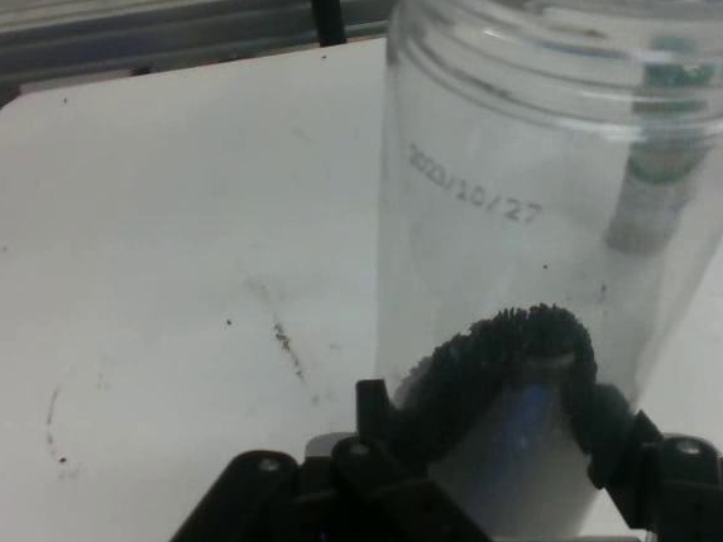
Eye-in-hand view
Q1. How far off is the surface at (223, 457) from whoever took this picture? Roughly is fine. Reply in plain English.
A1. The image puts the surface at (223, 457) at a depth of 34 cm.

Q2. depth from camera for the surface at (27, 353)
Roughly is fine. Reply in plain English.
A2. The camera sees the surface at (27, 353) at a depth of 40 cm.

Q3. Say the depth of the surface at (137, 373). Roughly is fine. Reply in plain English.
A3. The surface at (137, 373) has a depth from the camera of 38 cm.

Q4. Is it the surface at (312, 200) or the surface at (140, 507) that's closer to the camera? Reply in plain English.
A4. Of the surface at (140, 507) and the surface at (312, 200), the one nearer the lens is the surface at (140, 507).

